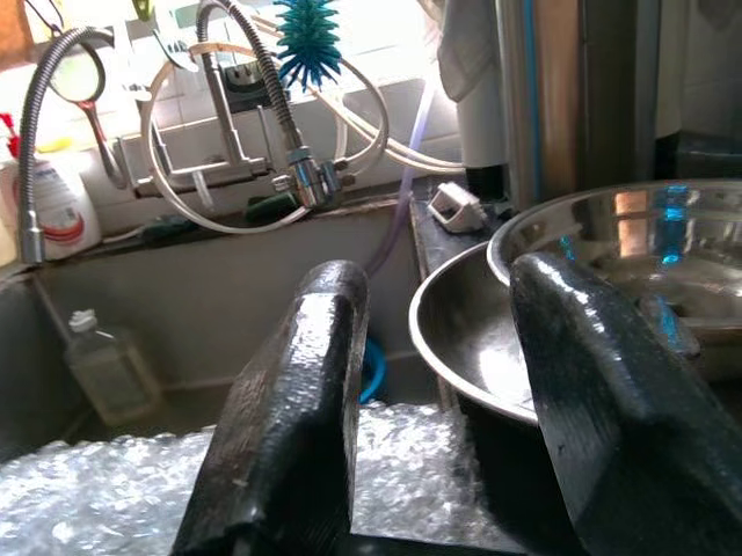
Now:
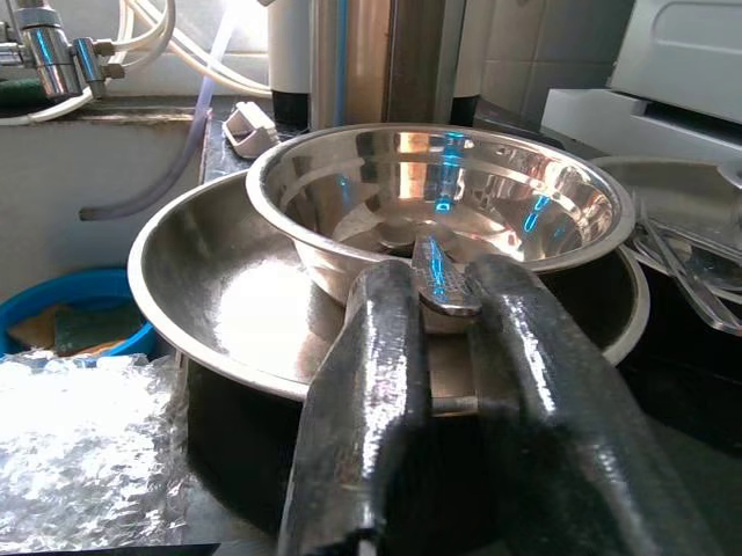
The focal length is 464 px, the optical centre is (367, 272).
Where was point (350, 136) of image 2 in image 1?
[566, 205]
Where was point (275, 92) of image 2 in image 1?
[469, 168]
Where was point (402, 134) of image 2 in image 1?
[618, 196]
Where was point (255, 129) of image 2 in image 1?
[462, 206]
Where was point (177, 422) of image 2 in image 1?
[470, 457]
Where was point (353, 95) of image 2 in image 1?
[550, 162]
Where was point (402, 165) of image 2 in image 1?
[621, 224]
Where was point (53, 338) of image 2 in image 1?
hidden
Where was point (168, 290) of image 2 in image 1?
[439, 353]
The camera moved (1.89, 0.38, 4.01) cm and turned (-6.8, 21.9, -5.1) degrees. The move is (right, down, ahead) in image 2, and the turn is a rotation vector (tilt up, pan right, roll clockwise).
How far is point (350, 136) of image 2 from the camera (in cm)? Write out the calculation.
Match in image 1: (566, 205)
Lens distortion: small
Without the rotation = (566, 205) rotated by (6.8, -21.9, 5.1) degrees = (387, 165)
Parallax in x = 387 - 350 = 37 px
Pixels from centre = 387 - 367 = 20 px
Depth = (focal length * move right - pixels from centre * move ahead) / parallax = (464 * 1.89 - 20 * 4.01) / 37 = (876.96 - 80.2) / 37 = 796.76 / 37 = 21.5 cm
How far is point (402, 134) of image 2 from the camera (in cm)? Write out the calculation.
Match in image 1: (618, 196)
Lens distortion: small
Without the rotation = (618, 196) rotated by (6.8, -21.9, 5.1) degrees = (430, 163)
Parallax in y = 163 - 134 = 29 px
Pixels from centre = 163 - 272 = -109 px
Depth = (focal length * move down - pixels from centre * move ahead) / parallax = (464 * 0.38 - (-109) * 4.01) / 29 = (176.32 - (-437.09)) / 29 = 613.41 / 29 = 21.2 cm
